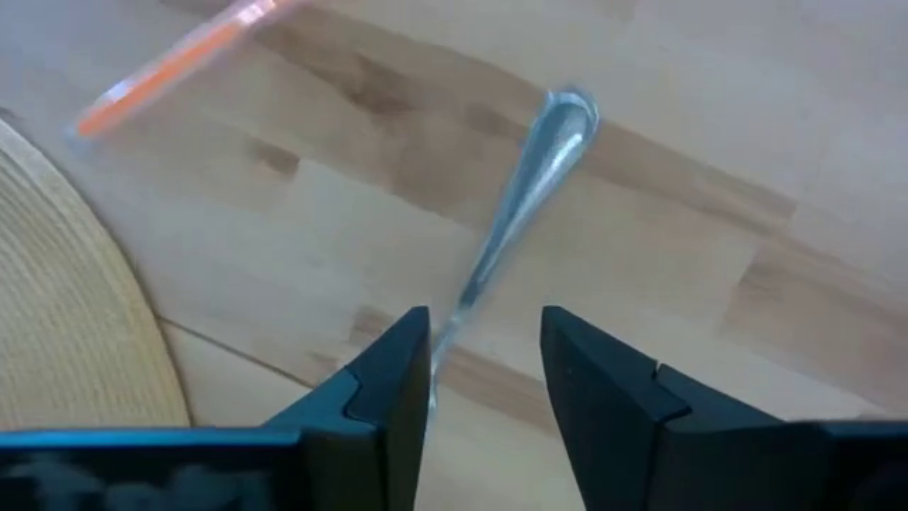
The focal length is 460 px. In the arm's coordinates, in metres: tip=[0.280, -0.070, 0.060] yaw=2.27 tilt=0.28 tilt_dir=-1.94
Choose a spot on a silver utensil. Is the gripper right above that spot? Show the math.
Silver utensil: at (565, 125)
Spot straight below the gripper: (504, 281)
Error right in the picture ≈ 0.021 m
Error up in the picture ≈ 0.058 m
Picture right, in the arm's axes = (cos(yaw), sin(yaw)) = (cos(2.27), sin(2.27)) = (-0.644, 0.765)
Picture up, in the arm's axes = (-sin(yaw), cos(yaw)) = (-0.765, -0.644)
Move = error right × picture right + error up × picture up = 0.021 × (-0.644, 0.765) + 0.058 × (-0.765, -0.644) = (-0.058, -0.021) m
New position = tip + move = (0.280, -0.070) + (-0.058, -0.021) = (0.222, -0.091) m
Distance to move = √((-0.058)² + (-0.021)²) = 0.062 m
Lined up (within 0.02 m)? 0.062 ≥ 0.02, so no
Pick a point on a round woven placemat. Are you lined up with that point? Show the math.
Round woven placemat: at (87, 366)
Spot straight below the gripper: (504, 281)
Error right in the picture ≈ -0.178 m
Error up in the picture ≈ -0.040 m
Picture right, in the arm's axes = (cos(yaw), sin(yaw)) = (cos(2.27), sin(2.27)) = (-0.644, 0.765)
Picture up, in the arm's axes = (-sin(yaw), cos(yaw)) = (-0.765, -0.644)
Move = error right × picture right + error up × picture up = -0.178 × (-0.644, 0.765) + (-0.040) × (-0.765, -0.644) = (0.145, -0.110) m
New position = tip + move = (0.280, -0.070) + (0.145, -0.110) = (0.425, -0.180) m
Distance to move = √(0.145² + (-0.110)²) = 0.182 m
Lined up (within 0.02 m)? 0.182 ≥ 0.02, so no
